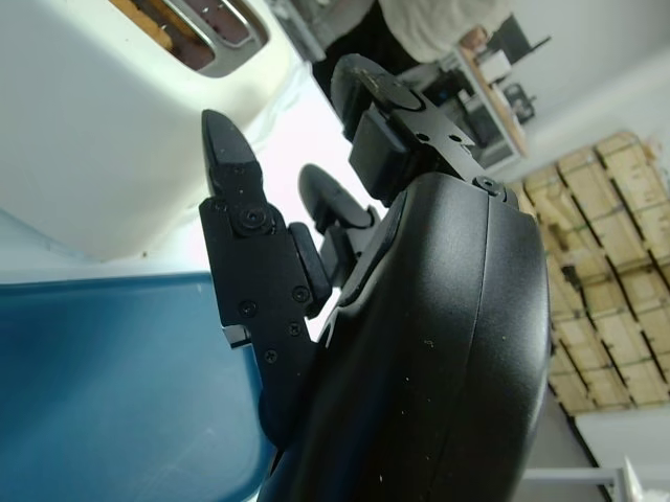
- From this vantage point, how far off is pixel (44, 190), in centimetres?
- 16.4 cm
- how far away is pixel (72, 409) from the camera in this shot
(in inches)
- 6.8 in
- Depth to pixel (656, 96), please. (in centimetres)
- 262.3 cm
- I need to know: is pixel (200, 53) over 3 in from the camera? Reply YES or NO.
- YES
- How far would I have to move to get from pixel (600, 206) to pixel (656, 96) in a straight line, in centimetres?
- 104.3 cm
